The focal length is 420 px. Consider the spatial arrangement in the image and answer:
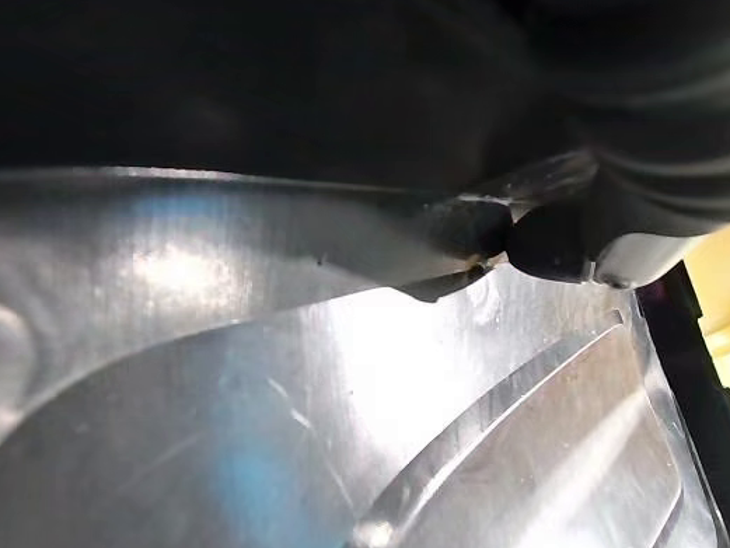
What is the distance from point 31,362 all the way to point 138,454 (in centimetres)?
1.8

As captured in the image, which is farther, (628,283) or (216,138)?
(628,283)

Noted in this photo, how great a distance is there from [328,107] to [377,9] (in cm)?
1.7

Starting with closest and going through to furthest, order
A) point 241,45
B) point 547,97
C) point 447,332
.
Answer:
point 241,45 < point 547,97 < point 447,332

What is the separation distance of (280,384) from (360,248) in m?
0.03

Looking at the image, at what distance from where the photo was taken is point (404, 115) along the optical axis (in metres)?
0.07

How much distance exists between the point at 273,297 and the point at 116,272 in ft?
0.08

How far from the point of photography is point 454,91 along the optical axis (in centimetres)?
6.6

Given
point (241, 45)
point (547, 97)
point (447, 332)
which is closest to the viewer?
point (241, 45)

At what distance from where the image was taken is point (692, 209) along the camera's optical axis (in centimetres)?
5.9

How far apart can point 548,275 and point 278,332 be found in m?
0.06

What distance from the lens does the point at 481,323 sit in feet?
0.36

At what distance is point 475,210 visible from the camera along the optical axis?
0.347 feet

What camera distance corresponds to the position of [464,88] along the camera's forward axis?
6.6 centimetres

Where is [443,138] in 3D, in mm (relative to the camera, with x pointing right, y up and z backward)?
(14, 24, -78)

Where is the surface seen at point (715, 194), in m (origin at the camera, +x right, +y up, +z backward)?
(0.046, 0.010, -0.054)

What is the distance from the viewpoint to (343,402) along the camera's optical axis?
0.08 metres

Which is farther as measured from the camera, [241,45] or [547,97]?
[547,97]

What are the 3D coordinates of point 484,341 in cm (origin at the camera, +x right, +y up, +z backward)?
(3.2, -1.8, -11.1)

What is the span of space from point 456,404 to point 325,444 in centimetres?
3.8

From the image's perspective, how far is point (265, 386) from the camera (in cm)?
7.4

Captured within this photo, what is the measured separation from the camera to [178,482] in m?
0.06

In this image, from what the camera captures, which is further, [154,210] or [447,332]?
[447,332]
